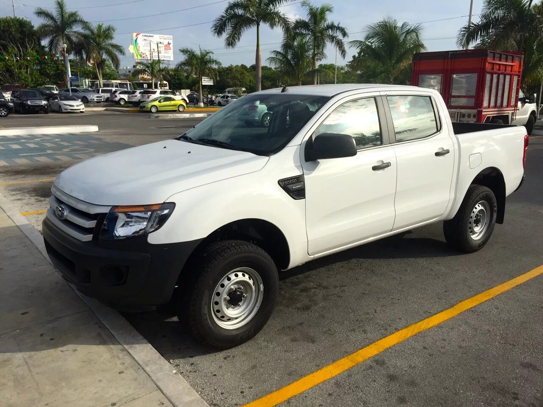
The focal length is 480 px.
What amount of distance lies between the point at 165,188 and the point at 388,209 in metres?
2.12

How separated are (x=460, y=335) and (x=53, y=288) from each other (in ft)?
11.2

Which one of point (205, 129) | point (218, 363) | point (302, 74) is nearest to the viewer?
point (218, 363)

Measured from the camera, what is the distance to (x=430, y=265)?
512 cm

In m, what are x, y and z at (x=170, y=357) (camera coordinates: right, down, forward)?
(-0.71, 1.08, 3.39)

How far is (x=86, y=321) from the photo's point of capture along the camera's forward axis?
372 cm

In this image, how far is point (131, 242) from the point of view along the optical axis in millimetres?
3000

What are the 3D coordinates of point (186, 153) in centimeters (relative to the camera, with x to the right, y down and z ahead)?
(-68, -40, 389)

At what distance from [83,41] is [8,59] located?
808cm

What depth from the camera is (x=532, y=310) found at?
4.09 metres

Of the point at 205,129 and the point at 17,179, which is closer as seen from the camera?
the point at 205,129

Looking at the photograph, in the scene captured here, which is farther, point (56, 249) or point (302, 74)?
point (302, 74)

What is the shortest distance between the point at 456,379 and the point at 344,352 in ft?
2.47

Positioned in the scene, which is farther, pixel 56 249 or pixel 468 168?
pixel 468 168

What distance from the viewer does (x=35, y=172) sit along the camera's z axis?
388 inches

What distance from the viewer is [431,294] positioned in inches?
174

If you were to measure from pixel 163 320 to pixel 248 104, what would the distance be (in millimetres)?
2115

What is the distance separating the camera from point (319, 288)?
4555mm

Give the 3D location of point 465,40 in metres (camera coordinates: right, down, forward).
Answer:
(9.55, -8.04, 23.81)

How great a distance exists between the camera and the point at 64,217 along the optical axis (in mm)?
3410

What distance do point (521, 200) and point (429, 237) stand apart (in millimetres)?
3114

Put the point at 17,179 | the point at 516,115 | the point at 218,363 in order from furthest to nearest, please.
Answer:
the point at 516,115 > the point at 17,179 > the point at 218,363

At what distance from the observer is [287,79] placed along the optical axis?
34.9 metres
